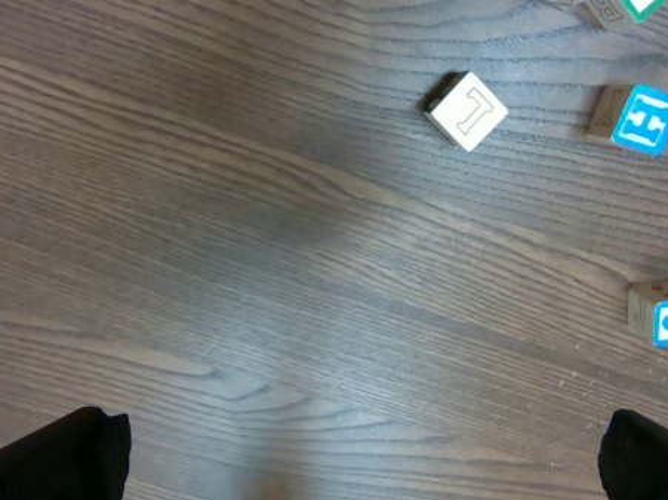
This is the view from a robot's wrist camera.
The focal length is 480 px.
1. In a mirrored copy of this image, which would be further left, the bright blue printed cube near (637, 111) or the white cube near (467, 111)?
the bright blue printed cube
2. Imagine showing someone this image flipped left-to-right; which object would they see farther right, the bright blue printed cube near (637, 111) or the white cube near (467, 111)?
the white cube
